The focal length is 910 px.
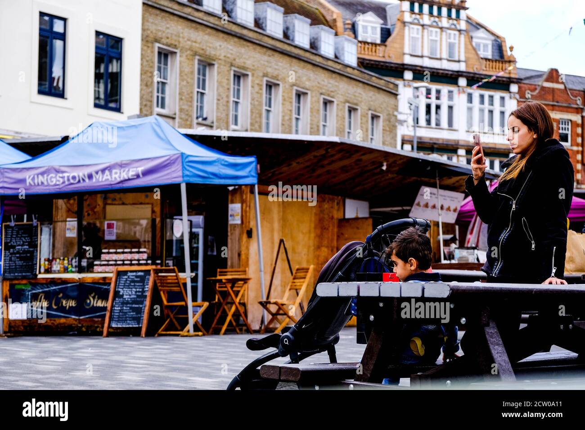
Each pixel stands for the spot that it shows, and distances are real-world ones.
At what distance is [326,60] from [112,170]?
71.3 feet

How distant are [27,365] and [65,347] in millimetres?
2744

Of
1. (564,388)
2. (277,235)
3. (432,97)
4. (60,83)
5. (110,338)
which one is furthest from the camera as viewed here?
(432,97)

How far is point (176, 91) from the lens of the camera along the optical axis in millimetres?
27078

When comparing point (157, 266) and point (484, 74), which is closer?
point (157, 266)

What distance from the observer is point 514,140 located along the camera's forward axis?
16.6ft

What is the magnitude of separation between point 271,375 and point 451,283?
117cm

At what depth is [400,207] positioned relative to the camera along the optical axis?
63.6ft

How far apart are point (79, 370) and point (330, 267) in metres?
4.10

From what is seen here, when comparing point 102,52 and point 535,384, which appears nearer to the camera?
point 535,384

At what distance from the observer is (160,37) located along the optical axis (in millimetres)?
26312

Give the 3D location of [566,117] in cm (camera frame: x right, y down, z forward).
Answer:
(1585, -566, 5256)

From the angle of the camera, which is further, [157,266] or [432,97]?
[432,97]

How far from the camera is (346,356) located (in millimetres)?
10305

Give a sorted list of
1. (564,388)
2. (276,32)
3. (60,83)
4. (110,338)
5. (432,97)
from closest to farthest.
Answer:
(564,388) < (110,338) < (60,83) < (276,32) < (432,97)

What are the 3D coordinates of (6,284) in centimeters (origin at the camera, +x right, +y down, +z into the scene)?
(-460, 112, 1458)

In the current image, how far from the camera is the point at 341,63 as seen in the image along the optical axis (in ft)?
114

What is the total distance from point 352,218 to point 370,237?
1295 cm

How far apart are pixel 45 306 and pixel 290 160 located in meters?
4.74

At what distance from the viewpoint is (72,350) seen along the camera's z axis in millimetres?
11039

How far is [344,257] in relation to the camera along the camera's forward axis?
5.14m

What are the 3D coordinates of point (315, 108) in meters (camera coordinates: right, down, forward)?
(0.85, -3.89, 33.16)

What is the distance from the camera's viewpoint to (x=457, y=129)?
4853 centimetres
